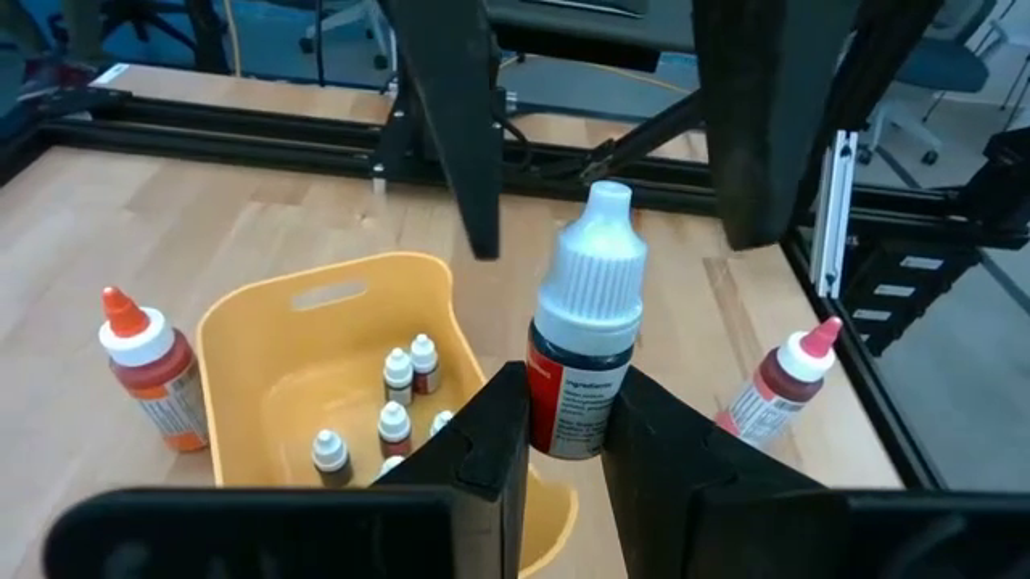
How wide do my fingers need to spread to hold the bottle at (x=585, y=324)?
0.7 inches
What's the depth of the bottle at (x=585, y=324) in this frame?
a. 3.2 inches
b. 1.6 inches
a.
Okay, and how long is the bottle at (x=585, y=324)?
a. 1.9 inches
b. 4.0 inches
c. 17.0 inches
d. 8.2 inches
a.
